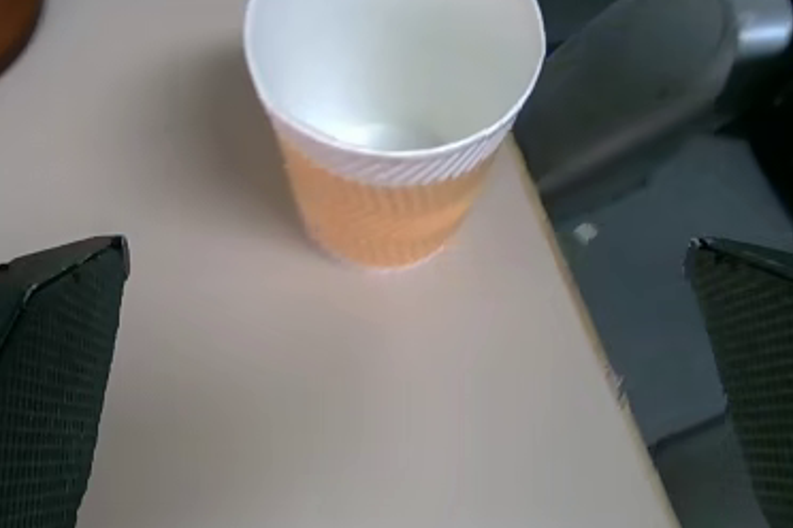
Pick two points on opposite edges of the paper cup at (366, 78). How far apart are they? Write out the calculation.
True span ≈ 6.8 cm
Endpoints: (246, 16), (497, 146)
Span in pixels = √((497 - 246)² + (146 - 16)²) = 283 px
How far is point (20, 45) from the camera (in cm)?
29.5
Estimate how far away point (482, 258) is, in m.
0.259
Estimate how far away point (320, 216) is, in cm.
23.7
